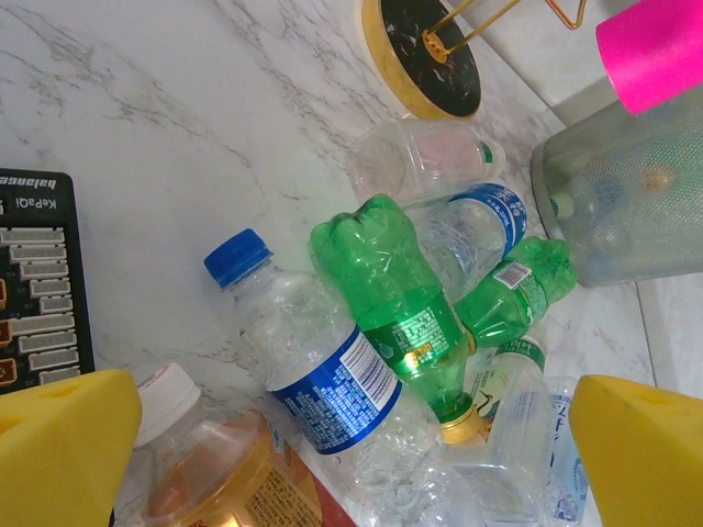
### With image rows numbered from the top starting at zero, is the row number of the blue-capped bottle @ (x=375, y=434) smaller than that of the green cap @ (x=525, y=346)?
No.

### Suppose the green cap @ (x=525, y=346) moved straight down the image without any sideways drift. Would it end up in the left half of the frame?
No.

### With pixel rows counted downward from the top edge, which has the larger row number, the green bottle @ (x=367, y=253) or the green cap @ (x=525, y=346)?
The green cap.

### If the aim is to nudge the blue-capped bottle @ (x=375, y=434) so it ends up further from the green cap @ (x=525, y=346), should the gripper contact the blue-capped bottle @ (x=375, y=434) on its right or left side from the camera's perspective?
Right.

